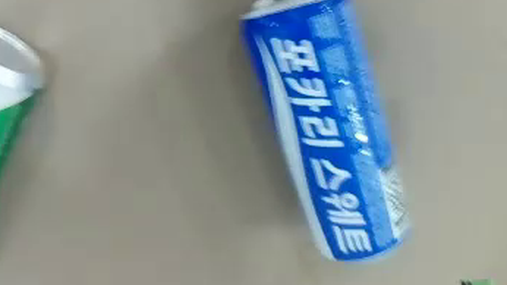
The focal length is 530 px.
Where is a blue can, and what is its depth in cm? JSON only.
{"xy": [302, 34], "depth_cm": 21.8}
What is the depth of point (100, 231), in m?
0.279
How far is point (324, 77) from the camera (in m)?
0.225
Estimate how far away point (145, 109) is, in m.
0.264
